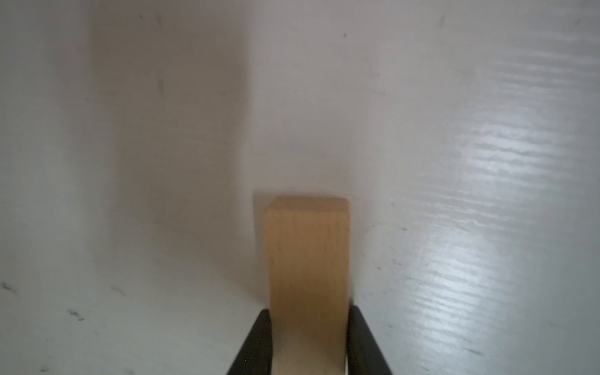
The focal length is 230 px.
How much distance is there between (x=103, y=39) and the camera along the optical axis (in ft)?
0.293

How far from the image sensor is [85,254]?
11.6 centimetres

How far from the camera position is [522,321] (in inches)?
3.30

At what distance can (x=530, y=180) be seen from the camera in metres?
0.073

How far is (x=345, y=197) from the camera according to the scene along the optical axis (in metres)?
0.086

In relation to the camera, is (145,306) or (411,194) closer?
(411,194)

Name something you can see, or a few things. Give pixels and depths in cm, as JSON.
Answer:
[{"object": "beige plank", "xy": [307, 255], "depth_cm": 7.5}]

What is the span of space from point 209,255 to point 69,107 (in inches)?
3.26

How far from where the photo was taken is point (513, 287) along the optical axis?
0.267ft

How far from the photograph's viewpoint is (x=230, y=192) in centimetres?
9.4

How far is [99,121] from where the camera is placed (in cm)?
9.7

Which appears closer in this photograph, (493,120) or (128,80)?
(493,120)

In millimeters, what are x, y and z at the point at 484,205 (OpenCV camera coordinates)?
(62, 6, 77)

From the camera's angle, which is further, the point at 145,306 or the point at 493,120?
the point at 145,306

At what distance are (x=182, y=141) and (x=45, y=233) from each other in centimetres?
9.5

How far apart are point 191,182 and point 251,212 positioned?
2.8 cm

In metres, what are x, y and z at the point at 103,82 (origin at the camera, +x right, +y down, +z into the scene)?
(-0.079, -0.039, 0.093)

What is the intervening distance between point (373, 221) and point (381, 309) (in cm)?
3.7
